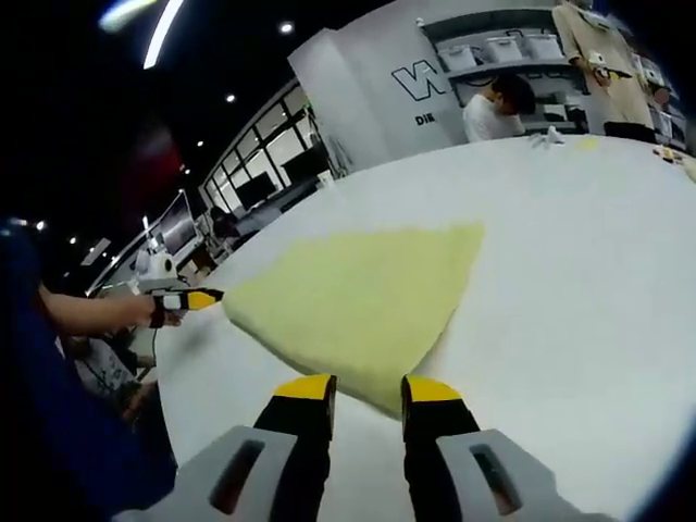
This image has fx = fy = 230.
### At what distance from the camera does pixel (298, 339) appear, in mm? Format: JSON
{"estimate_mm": 218}

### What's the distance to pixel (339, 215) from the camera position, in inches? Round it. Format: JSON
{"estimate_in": 22}

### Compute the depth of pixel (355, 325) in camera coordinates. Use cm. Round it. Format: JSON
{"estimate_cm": 20}

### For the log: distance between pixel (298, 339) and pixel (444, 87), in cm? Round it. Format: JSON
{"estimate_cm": 272}

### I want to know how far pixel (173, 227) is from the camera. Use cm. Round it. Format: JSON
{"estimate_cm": 81}

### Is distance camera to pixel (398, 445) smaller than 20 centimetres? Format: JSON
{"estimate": true}

